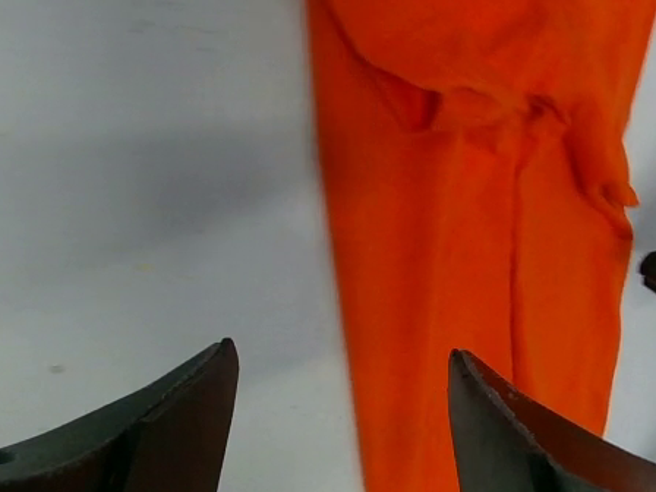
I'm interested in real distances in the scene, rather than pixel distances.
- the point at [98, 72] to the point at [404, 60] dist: 3.9 inches.
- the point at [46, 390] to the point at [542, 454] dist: 6.6 inches.
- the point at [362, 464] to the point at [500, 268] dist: 4.9 inches.
